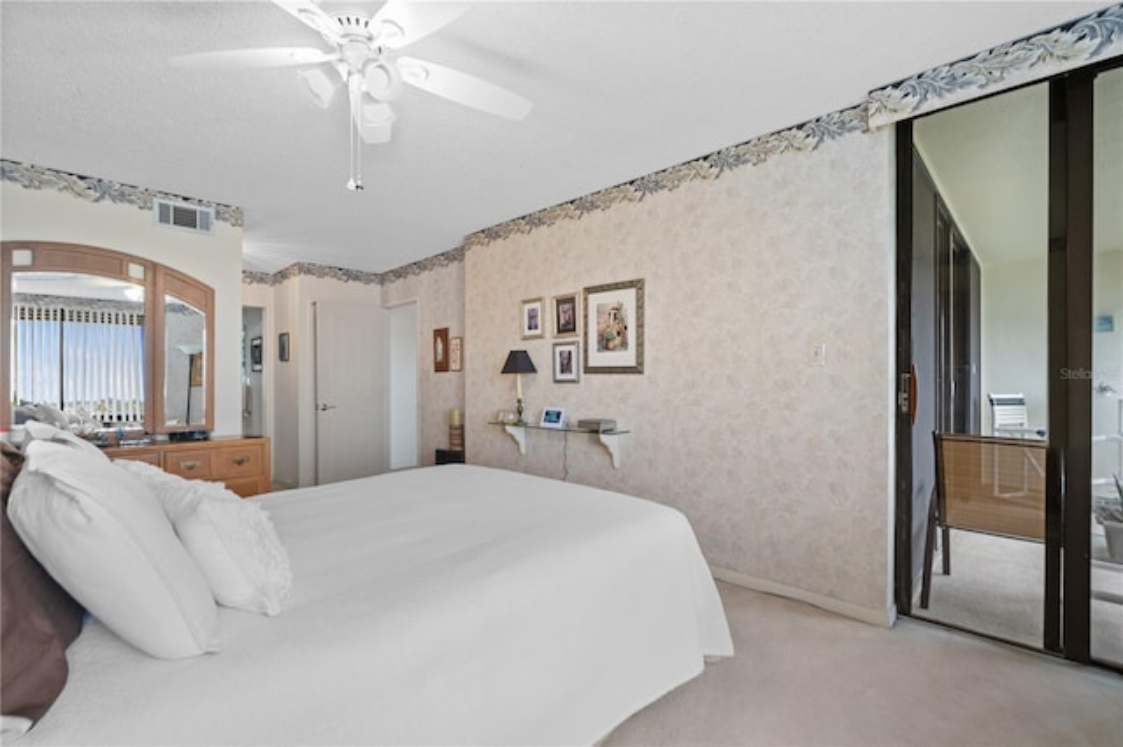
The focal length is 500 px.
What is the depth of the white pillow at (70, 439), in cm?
144.9
